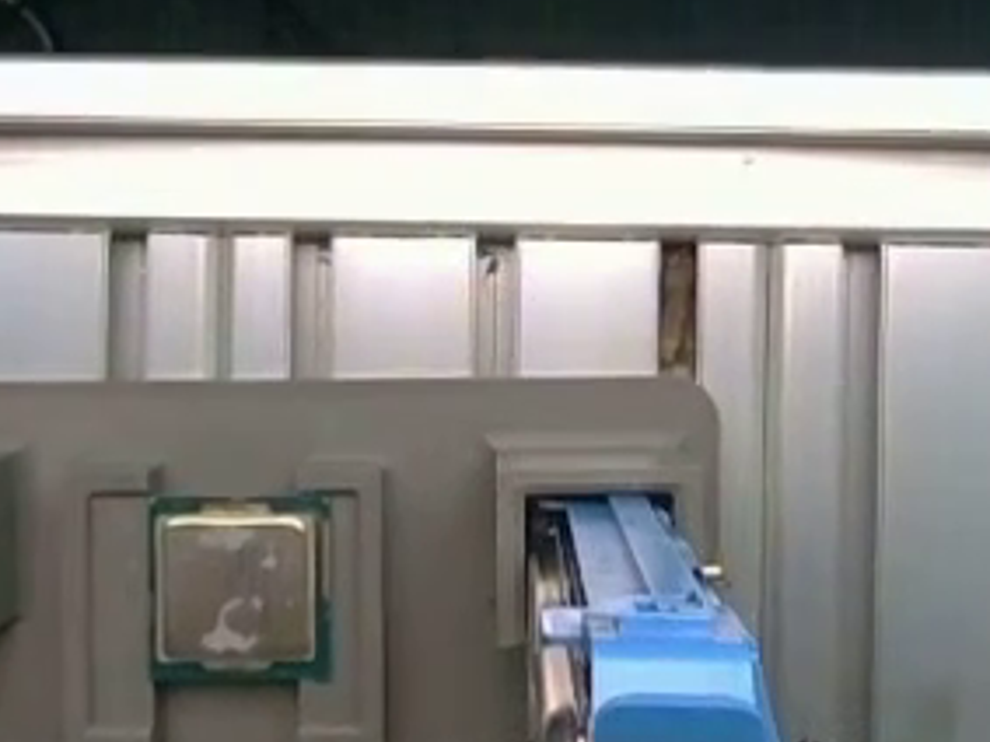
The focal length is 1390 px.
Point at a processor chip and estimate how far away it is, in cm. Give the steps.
Location: (239, 596)
Edge pixels: (239, 502), (239, 677)
Size in the image = 677 - 502 = 175 px
Real size: about 3.6 cm
Distance = focal length * real size / size in the image = 1390 * 3.6 / 175 = 28.6 cm
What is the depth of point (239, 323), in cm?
29.9
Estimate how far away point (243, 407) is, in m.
0.291
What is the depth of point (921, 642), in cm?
30.2
